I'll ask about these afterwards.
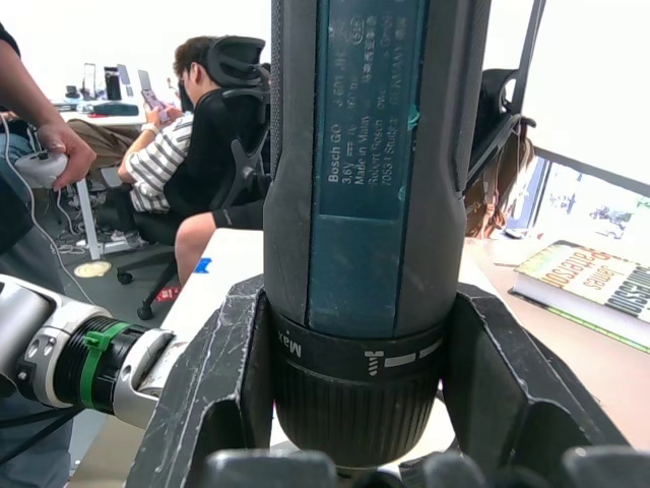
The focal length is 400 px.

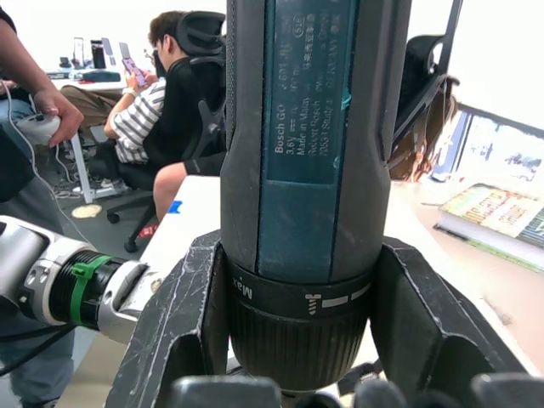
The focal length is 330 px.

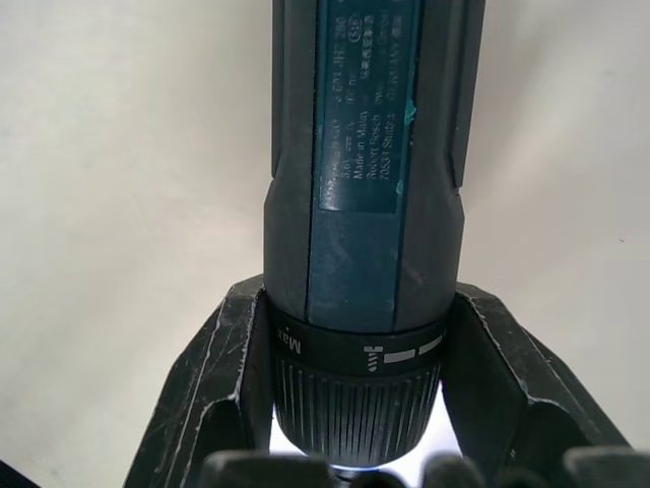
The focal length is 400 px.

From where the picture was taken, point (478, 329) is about 7 cm away.
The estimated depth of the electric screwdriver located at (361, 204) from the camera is 6 cm.
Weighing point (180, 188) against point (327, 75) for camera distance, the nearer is point (327, 75).
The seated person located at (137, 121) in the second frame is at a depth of 135 cm.
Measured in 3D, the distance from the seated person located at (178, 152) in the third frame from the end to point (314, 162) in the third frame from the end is 141 cm.
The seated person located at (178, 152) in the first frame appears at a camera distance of 135 cm.
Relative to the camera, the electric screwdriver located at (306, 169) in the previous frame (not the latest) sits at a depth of 6 cm.
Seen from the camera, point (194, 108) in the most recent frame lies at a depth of 10 cm.
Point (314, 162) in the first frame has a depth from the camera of 6 cm.
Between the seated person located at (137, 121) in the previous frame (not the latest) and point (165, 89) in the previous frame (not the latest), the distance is 18 cm.
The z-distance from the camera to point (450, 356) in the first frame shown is 8 cm.
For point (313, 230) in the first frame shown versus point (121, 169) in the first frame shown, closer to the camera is point (313, 230) in the first frame shown.
